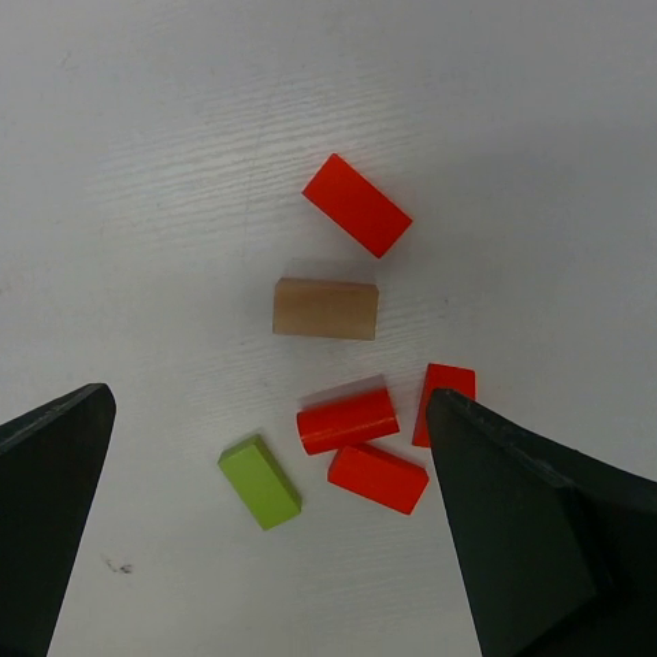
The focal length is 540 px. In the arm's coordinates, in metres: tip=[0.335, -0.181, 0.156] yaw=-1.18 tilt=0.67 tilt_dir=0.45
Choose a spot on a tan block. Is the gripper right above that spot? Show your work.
Tan block: pixel (316, 308)
Going straight down, the gripper lands at: (289, 321)
Gap right in the image ≈ 0.013 m
Gap up in the image ≈ 0.006 m
Image right, in the arm's axes = (cos(yaw), sin(yaw)) = (cos(-1.18), sin(-1.18)) = (0.381, -0.925)
Image up, in the arm's axes = (-sin(yaw), cos(yaw)) = (0.925, 0.381)
Move = gap right × image right + gap up × image up = 0.013 × (0.381, -0.925) + 0.006 × (0.925, 0.381) = (0.011, -0.010) m
Goal = tip + move = (0.335, -0.181) + (0.011, -0.010) = (0.346, -0.191) m
Distance to move = √(0.011² + (-0.010)²) = 0.015 m
Lined up (within 0.02 m)? 0.015 < 0.02, so yes
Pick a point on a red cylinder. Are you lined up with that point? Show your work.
Red cylinder: pixel (359, 418)
Going straight down, the gripper lands at: (289, 321)
Gap right in the image ≈ 0.036 m
Gap up in the image ≈ -0.051 m
Image right, in the arm's axes = (cos(yaw), sin(yaw)) = (cos(-1.18), sin(-1.18)) = (0.381, -0.925)
Image up, in the arm's axes = (-sin(yaw), cos(yaw)) = (0.925, 0.381)
Move = gap right × image right + gap up × image up = 0.036 × (0.381, -0.925) + (-0.051) × (0.925, 0.381) = (-0.033, -0.053) m
Goal = tip + move = (0.335, -0.181) + (-0.033, -0.053) = (0.302, -0.234) m
Distance to move = √((-0.033)² + (-0.053)²) = 0.062 m
Lined up (within 0.02 m)? 0.062 ≥ 0.02, so no
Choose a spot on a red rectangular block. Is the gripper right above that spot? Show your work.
Red rectangular block: pixel (463, 377)
Going straight down, the gripper lands at: (289, 321)
Gap right in the image ≈ 0.091 m
Gap up in the image ≈ -0.032 m
Image right, in the arm's axes = (cos(yaw), sin(yaw)) = (cos(-1.18), sin(-1.18)) = (0.381, -0.925)
Image up, in the arm's axes = (-sin(yaw), cos(yaw)) = (0.925, 0.381)
Move = gap right × image right + gap up × image up = 0.091 × (0.381, -0.925) + (-0.032) × (0.925, 0.381) = (0.005, -0.096) m
Goal = tip + move = (0.335, -0.181) + (0.005, -0.096) = (0.340, -0.277) m
Distance to move = √(0.005² + (-0.096)²) = 0.096 m
Lined up (within 0.02 m)? 0.096 ≥ 0.02, so no
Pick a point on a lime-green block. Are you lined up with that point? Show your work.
Lime-green block: pixel (256, 475)
Going straight down, the gripper lands at: (289, 321)
Gap right in the image ≈ -0.019 m
Gap up in the image ≈ -0.090 m
Image right, in the arm's axes = (cos(yaw), sin(yaw)) = (cos(-1.18), sin(-1.18)) = (0.381, -0.925)
Image up, in the arm's axes = (-sin(yaw), cos(yaw)) = (0.925, 0.381)
Move = gap right × image right + gap up × image up = -0.019 × (0.381, -0.925) + (-0.090) × (0.925, 0.381) = (-0.090, -0.017) m
Goal = tip + move = (0.335, -0.181) + (-0.090, -0.017) = (0.245, -0.198) m
Distance to move = √((-0.090)² + (-0.017)²) = 0.092 m
Lined up (within 0.02 m)? 0.092 ≥ 0.02, so no
